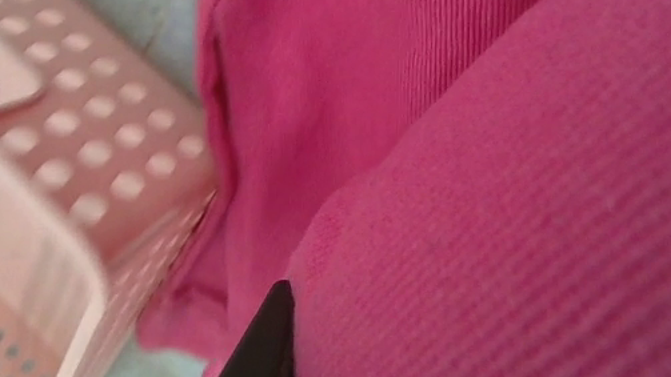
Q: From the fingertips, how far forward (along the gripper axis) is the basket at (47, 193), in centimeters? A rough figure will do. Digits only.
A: 5
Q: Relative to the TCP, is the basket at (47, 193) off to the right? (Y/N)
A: N
